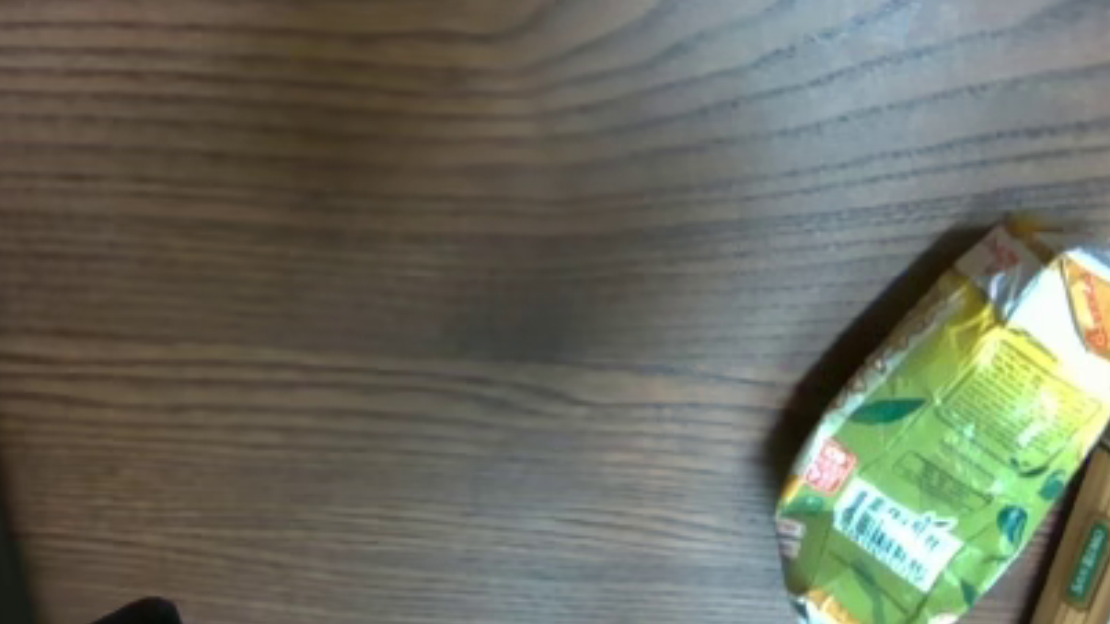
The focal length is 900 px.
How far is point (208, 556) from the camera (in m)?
0.310
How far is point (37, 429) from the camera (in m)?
0.294
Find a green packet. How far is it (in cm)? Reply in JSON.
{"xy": [959, 429], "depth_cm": 24.5}
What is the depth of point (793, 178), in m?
0.267
